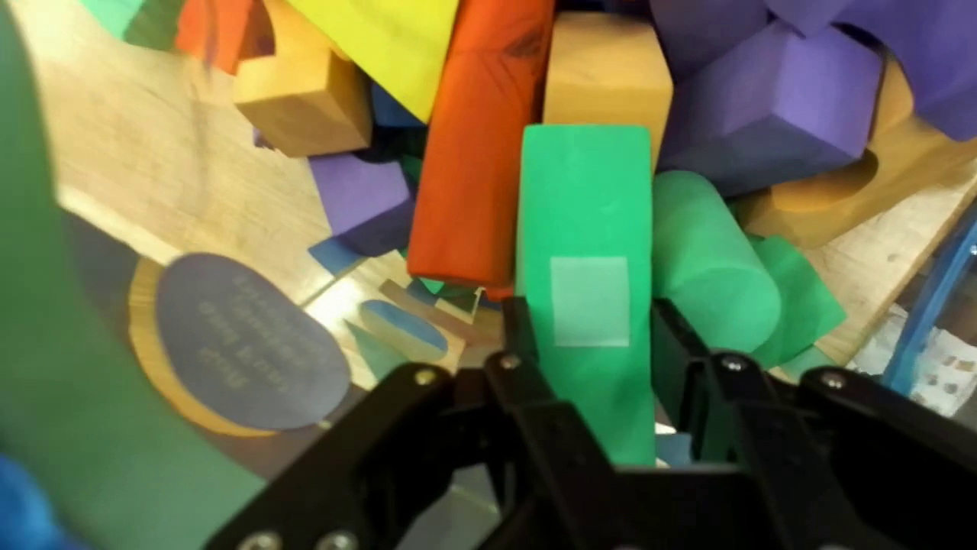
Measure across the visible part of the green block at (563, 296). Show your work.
Actual size ~ 3.9 cm
Edges: (515, 297), (651, 295)
Apparent size = sqrt((651 - 515)**2 + (297 - 295)**2) = 136 px
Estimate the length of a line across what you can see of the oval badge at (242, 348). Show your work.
Actual size ~ 5.6 cm
Edges: (159, 278), (324, 416)
Apparent size = sqrt((324 - 159)**2 + (416 - 278)**2) = 215 px
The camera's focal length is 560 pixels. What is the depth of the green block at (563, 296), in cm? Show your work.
Distance from the camera = focal length * actual size / apparent size = 560 * 3.9 / 136 = 16.1 cm
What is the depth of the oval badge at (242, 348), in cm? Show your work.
Distance from the camera = focal length * actual size / apparent size = 560 * 5.6 / 215 = 14.6 cm
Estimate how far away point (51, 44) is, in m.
0.40
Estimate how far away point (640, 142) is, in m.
0.16
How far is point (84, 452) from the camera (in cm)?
10.3
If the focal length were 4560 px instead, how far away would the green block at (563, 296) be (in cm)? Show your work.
Distance from the camera = focal length * actual size / apparent size = 4560 * 3.9 / 136 = 130.8 cm
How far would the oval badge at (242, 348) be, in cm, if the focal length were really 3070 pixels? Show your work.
Distance from the camera = focal length * actual size / apparent size = 3070 * 5.6 / 215 = 80.0 cm
